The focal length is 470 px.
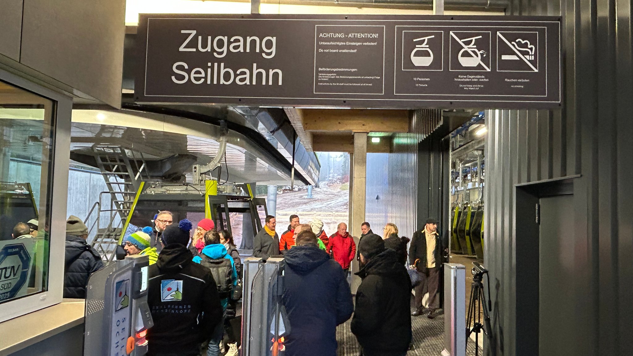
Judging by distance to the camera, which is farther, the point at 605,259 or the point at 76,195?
the point at 76,195

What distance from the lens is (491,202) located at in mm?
5004

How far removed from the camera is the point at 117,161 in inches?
508

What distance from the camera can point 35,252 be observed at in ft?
9.45

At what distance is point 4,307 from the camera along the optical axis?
2549 mm

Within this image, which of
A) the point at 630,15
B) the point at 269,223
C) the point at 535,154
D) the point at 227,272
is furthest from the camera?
the point at 269,223

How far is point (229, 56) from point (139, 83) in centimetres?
61

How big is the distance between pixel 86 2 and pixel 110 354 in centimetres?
204

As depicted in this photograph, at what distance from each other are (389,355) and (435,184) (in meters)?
6.16

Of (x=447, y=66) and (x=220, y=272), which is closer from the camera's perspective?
(x=447, y=66)

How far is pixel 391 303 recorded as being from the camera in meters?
3.36

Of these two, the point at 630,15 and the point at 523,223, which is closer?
the point at 630,15

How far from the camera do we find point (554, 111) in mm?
3605

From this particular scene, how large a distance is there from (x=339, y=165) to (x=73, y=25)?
44318 mm

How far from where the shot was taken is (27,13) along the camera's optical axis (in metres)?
2.36

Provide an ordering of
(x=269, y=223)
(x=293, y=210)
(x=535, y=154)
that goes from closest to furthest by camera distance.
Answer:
1. (x=535, y=154)
2. (x=269, y=223)
3. (x=293, y=210)

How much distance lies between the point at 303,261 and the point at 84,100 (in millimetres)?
1813

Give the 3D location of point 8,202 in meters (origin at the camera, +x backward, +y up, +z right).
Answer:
(-2.71, -0.14, -1.76)

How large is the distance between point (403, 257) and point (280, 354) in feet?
6.96

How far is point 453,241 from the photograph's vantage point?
11.4 m

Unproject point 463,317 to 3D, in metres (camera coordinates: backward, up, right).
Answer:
(-3.07, -0.90, 0.95)

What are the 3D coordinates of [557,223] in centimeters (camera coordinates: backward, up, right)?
(-388, -37, 196)

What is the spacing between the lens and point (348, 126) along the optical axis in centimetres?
984
